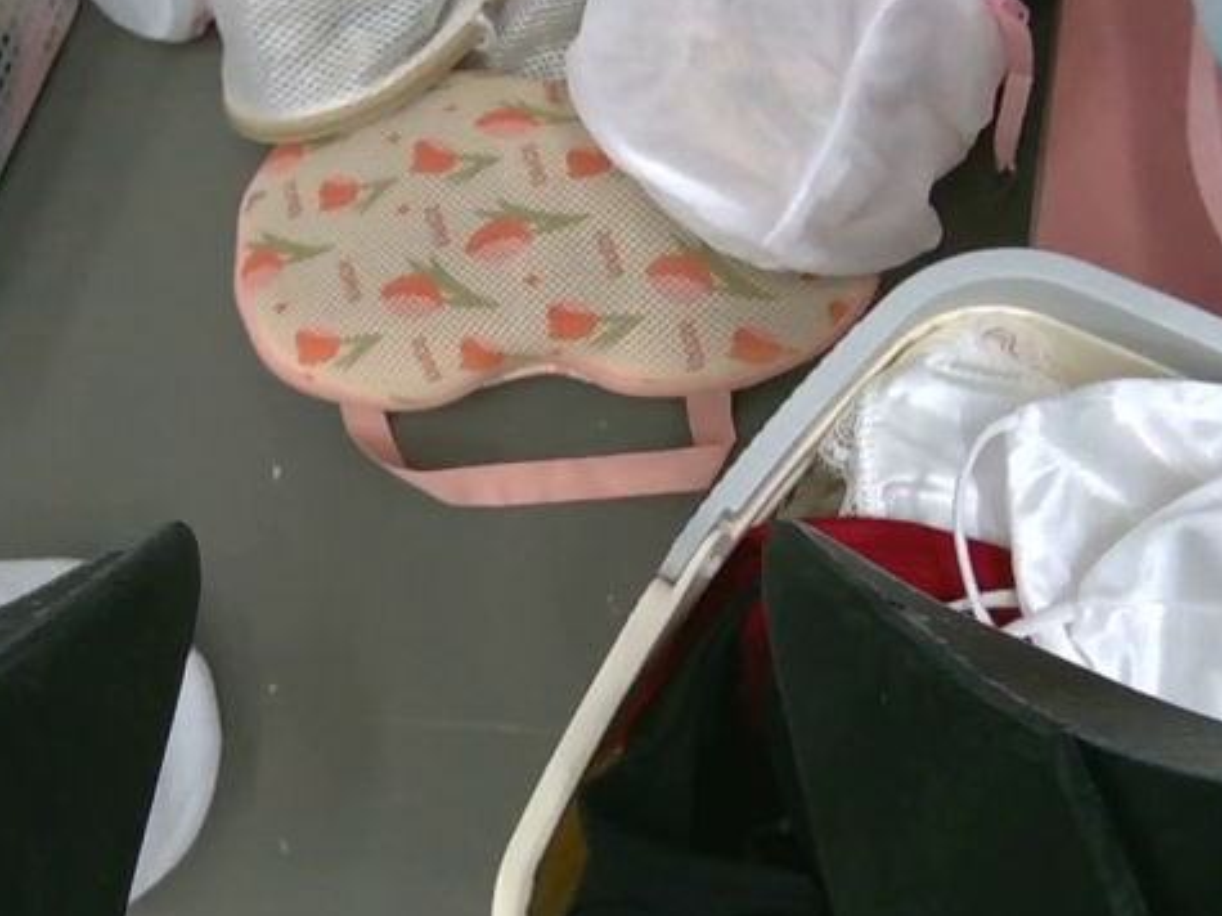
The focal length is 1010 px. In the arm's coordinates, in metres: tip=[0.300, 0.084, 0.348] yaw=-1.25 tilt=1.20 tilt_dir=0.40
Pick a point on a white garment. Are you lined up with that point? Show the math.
White garment: pixel (1164, 500)
Where the gripper would land if lowered vertically: (622, 675)
Gap right in the picture ≈ 0.155 m
Gap up in the picture ≈ 0.031 m
Picture right, in the arm's axes = (cos(yaw), sin(yaw)) = (cos(-1.25), sin(-1.25)) = (0.315, -0.949)
Picture up, in the arm's axes = (-sin(yaw), cos(yaw)) = (0.949, 0.315)
Move = gap right × picture right + gap up × picture up = 0.155 × (0.315, -0.949) + 0.031 × (0.949, 0.315) = (0.078, -0.137) m
Target = tip + move = (0.300, 0.084) + (0.078, -0.137) = (0.378, -0.053) m
Distance to move = √(0.078² + (-0.137)²) = 0.158 m
Lined up (within 0.02 m)? 0.158 ≥ 0.02, so no
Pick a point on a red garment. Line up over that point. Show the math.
Red garment: pixel (911, 551)
Where the gripper would land if lowered vertically: (622, 675)
Gap right in the picture ≈ 0.094 m
Gap up in the picture ≈ 0.023 m
Picture right, in the arm's axes = (cos(yaw), sin(yaw)) = (cos(-1.25), sin(-1.25)) = (0.315, -0.949)
Picture up, in the arm's axes = (-sin(yaw), cos(yaw)) = (0.949, 0.315)
Move = gap right × picture right + gap up × picture up = 0.094 × (0.315, -0.949) + 0.023 × (0.949, 0.315) = (0.051, -0.082) m
Target = tip + move = (0.300, 0.084) + (0.051, -0.082) = (0.351, 0.002) m
Distance to move = √(0.051² + (-0.082)²) = 0.097 m
Already lined up (within 0.02 m)? 0.097 ≥ 0.02, so no
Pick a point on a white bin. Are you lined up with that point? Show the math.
White bin: pixel (1140, 330)
Where the gripper would land if lowered vertically: (622, 675)
Gap right in the picture ≈ 0.160 m
Gap up in the picture ≈ 0.081 m
Picture right, in the arm's axes = (cos(yaw), sin(yaw)) = (cos(-1.25), sin(-1.25)) = (0.315, -0.949)
Picture up, in the arm's axes = (-sin(yaw), cos(yaw)) = (0.949, 0.315)
Move = gap right × picture right + gap up × picture up = 0.160 × (0.315, -0.949) + 0.081 × (0.949, 0.315) = (0.127, -0.126) m
Target = tip + move = (0.300, 0.084) + (0.127, -0.126) = (0.427, -0.042) m
Distance to move = √(0.127² + (-0.126)²) = 0.179 m
Lined up (within 0.02 m)? 0.179 ≥ 0.02, so no
